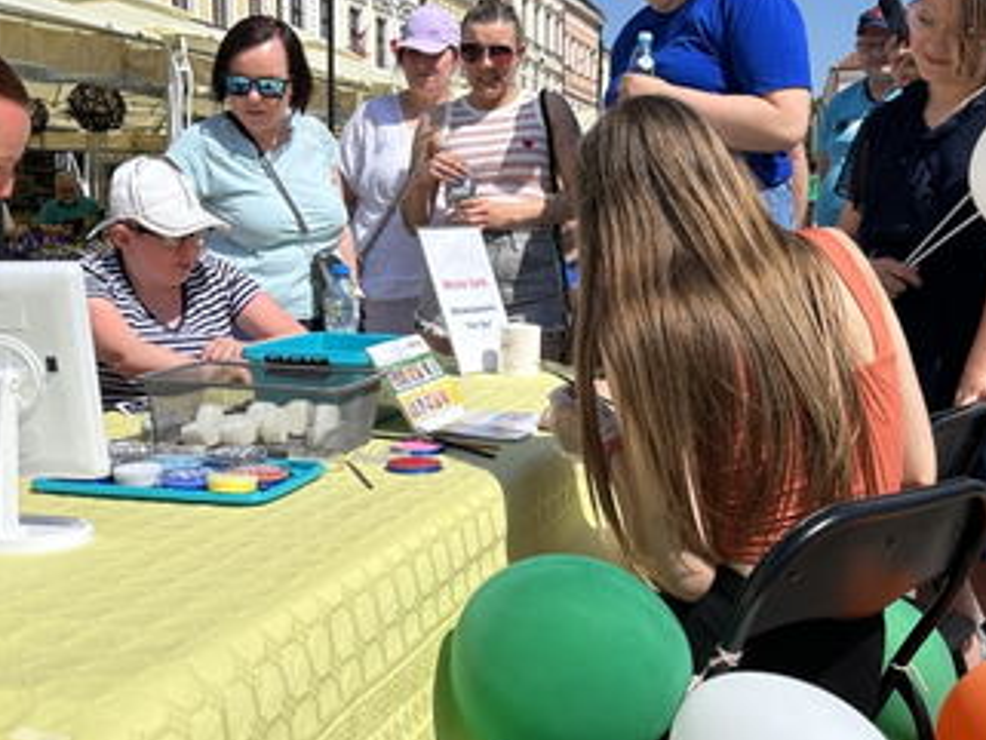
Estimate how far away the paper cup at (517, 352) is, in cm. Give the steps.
Edge pixels: (520, 322), (520, 376)
Actual span ≈ 13.2 cm
Apparent span = 376 − 322 = 54 px
Focal length ≈ 1170 px
Distance = focal length × actual span ÷ apparent span = 1170 × 13.2 ÷ 54 = 286.0 cm
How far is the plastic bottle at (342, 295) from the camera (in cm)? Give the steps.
Edge pixels: (338, 258), (338, 331)
Actual span ≈ 18.8 cm
Apparent span = 331 − 258 = 73 px
Distance = focal length × actual span ÷ apparent span = 1170 × 18.8 ÷ 73 = 301.3 cm
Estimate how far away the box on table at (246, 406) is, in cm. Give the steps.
Edge pixels: (146, 404), (375, 415)
Actual span ≈ 38.0 cm
Apparent span = √((375 − 146)² + (415 − 404)²) = 229 px
Distance = focal length × actual span ÷ apparent span = 1170 × 38.0 ÷ 229 = 194.1 cm
